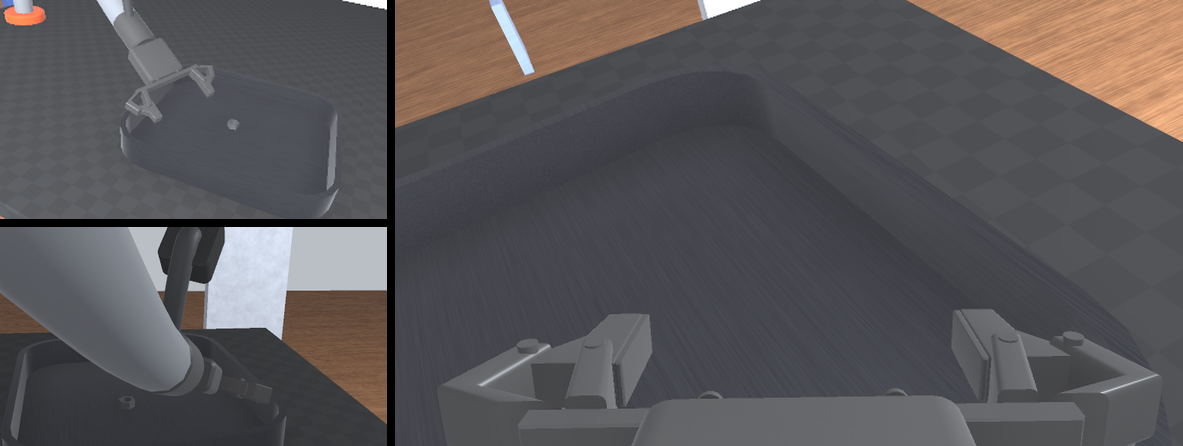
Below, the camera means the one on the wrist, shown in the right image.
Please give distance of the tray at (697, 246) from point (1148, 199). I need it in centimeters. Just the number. 19.6
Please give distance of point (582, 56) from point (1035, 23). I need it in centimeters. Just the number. 167.4
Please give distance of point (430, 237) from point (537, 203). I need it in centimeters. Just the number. 5.2
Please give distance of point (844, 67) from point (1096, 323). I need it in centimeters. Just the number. 25.4
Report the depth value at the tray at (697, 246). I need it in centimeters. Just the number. 28.4
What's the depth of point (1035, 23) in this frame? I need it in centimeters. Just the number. 205.5
